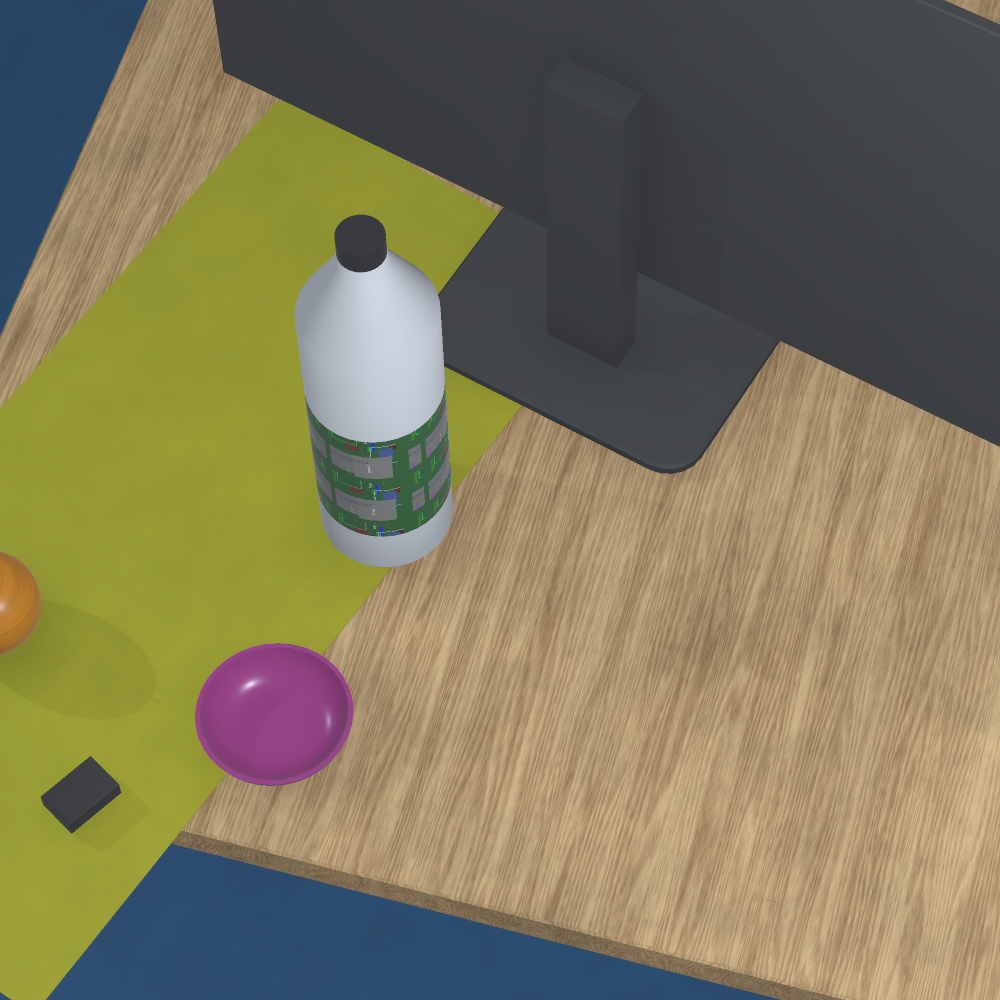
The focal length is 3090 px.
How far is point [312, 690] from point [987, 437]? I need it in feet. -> 1.5 ft
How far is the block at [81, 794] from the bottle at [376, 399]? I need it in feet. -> 1.0 ft
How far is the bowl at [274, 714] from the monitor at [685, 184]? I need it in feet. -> 1.4 ft
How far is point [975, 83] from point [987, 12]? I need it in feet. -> 1.9 ft
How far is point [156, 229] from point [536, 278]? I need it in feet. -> 0.9 ft
